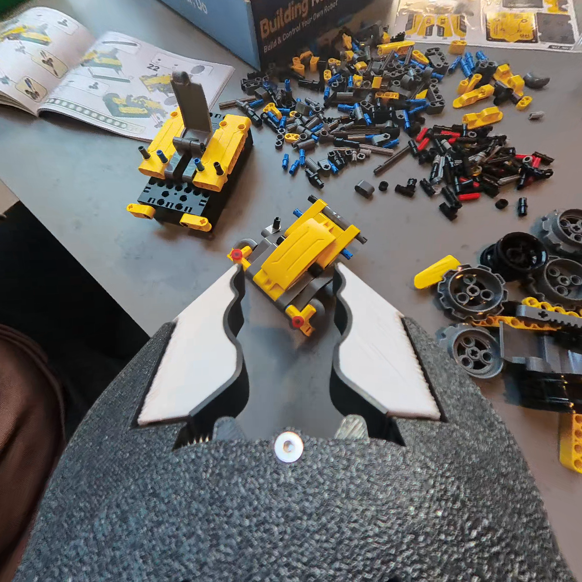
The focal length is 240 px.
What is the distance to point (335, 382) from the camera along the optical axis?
73 millimetres

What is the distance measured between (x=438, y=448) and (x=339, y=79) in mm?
329

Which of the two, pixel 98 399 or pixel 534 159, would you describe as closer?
pixel 98 399

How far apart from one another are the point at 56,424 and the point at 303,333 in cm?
26.9

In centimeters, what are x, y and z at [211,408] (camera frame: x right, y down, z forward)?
(-2.1, 3.1, 6.4)

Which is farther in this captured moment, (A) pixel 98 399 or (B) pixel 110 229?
(B) pixel 110 229

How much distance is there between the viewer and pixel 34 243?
35.9cm

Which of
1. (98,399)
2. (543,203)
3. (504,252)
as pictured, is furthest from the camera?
(543,203)

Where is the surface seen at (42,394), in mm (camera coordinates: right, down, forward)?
(-249, 104, 245)

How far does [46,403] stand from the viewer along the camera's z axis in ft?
0.80

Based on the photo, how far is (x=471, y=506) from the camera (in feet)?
0.14

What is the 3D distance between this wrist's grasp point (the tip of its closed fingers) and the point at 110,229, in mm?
175

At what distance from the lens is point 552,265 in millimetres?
174

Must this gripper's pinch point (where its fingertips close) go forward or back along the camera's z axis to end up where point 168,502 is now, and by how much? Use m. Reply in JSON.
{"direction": "back", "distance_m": 0.109}

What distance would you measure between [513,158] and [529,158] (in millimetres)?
13

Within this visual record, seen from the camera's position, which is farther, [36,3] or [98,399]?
[36,3]

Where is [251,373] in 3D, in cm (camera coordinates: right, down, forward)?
(-2.7, 5.7, 17.0)

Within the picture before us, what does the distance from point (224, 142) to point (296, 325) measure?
0.16 meters

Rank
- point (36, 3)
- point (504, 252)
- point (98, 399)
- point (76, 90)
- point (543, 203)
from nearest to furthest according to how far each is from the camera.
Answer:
point (98, 399), point (504, 252), point (543, 203), point (76, 90), point (36, 3)

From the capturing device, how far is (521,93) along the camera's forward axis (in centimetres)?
23.6

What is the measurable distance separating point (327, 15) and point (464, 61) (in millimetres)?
156

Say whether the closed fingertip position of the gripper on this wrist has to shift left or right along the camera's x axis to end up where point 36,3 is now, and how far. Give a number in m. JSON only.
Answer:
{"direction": "left", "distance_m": 0.358}

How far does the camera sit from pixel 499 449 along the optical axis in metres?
0.06

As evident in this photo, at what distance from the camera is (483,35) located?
0.27 metres

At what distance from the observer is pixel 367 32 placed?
26.8 cm

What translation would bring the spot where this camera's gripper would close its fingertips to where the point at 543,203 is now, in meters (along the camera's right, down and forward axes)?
(0.206, -0.057, 0.047)

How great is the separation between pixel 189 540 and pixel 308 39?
0.40 metres
